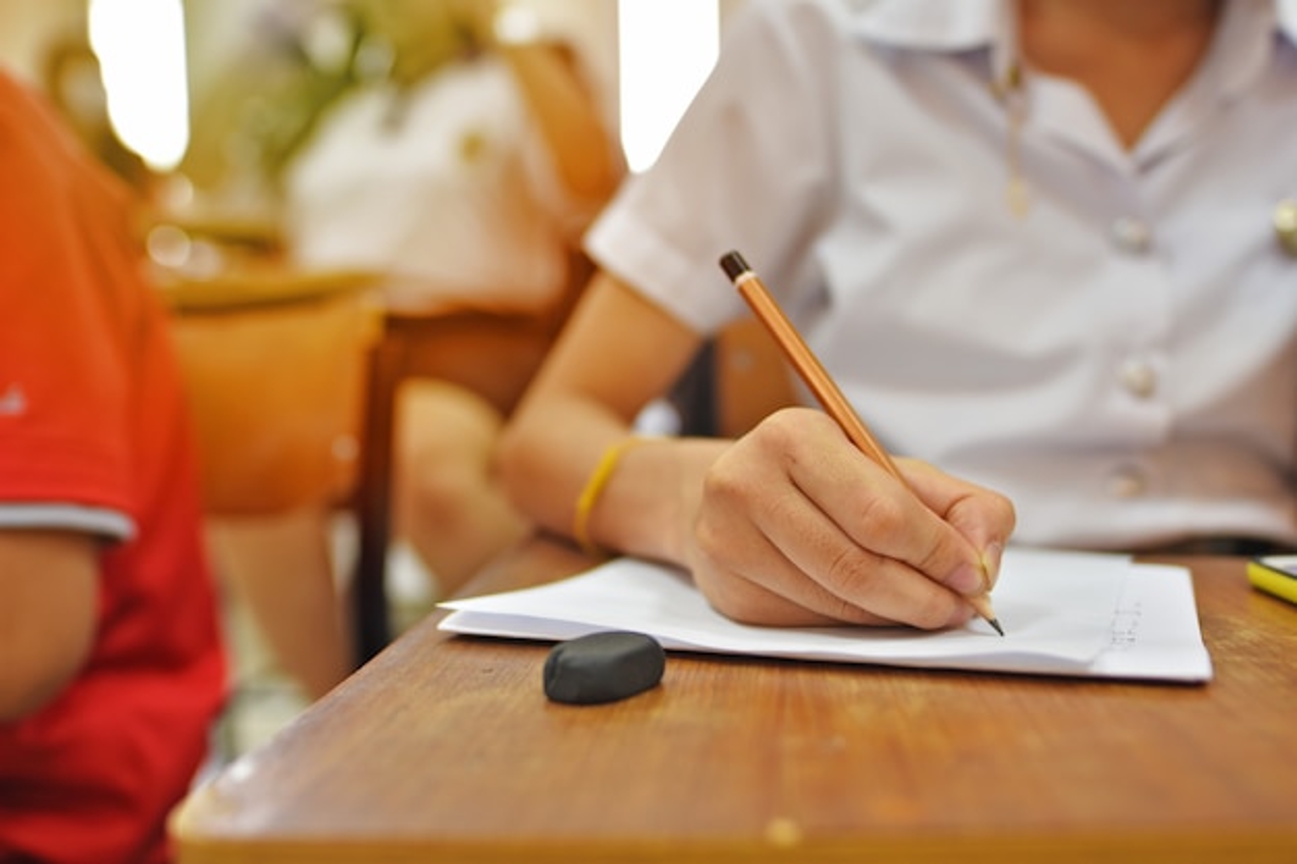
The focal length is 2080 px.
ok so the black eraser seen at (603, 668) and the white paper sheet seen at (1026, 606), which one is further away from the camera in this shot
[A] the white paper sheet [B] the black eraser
[A] the white paper sheet
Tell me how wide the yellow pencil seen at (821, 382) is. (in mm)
7mm
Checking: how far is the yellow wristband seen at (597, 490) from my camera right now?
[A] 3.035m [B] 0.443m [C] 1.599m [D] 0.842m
[D] 0.842m
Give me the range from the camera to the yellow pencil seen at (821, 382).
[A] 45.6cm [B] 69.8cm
[B] 69.8cm
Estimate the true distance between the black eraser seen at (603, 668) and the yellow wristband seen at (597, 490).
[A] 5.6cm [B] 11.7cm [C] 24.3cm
[C] 24.3cm
